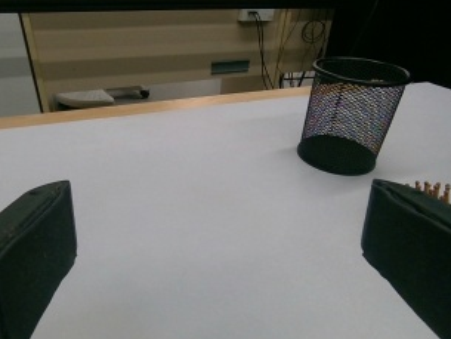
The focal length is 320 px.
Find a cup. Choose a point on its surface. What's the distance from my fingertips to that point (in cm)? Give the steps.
Where the fingertips would meet: pixel (211, 195), depth ≈ 11.4 cm
Cup: pixel (358, 86), depth ≈ 28.2 cm
Ahead = object depth - fingertip depth = 28.2 - 11.4 = 16.8 cm
Right of the fingertips ≈ 14.5 cm
Down from the fingertips ≈ -8.5 cm
Total distance = √(ahead² + right² + down²) = √(16.8² + 14.5² + (-8.5)²) = 23.8 cm
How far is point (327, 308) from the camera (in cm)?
19.9
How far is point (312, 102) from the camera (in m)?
0.327
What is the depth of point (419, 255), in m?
0.074
